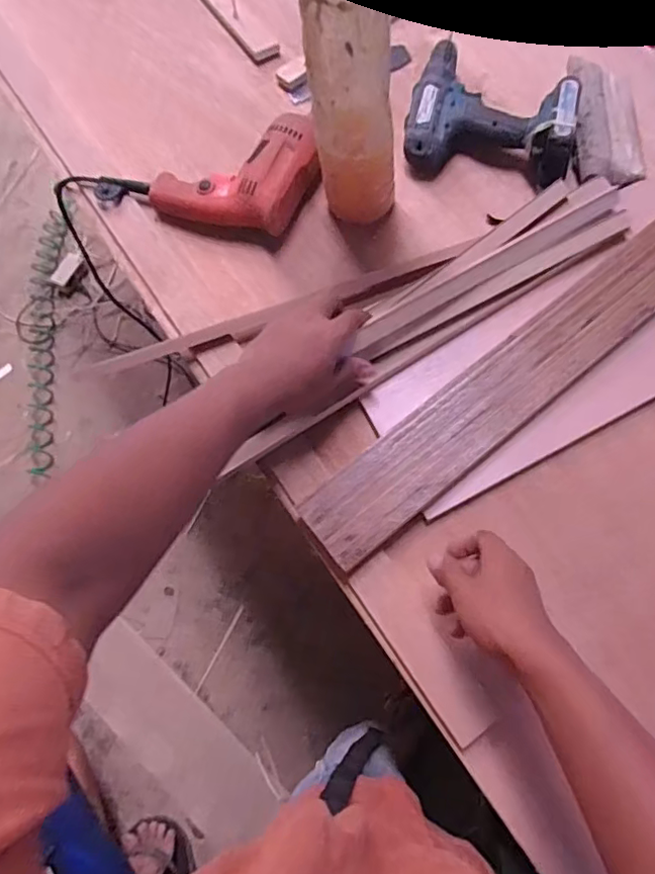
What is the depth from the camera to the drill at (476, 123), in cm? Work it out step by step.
Opposite edges: (406, 115), (578, 113)
Real size across the line of sight ≈ 22.1 cm
Apparent size = √((578 - 406)² + (115 - 113)²) = 172 px
Focal length ≈ 560 px
Distance from the camera = focal length · real size / apparent size = 560 · 22.1 / 172 = 72.0 cm
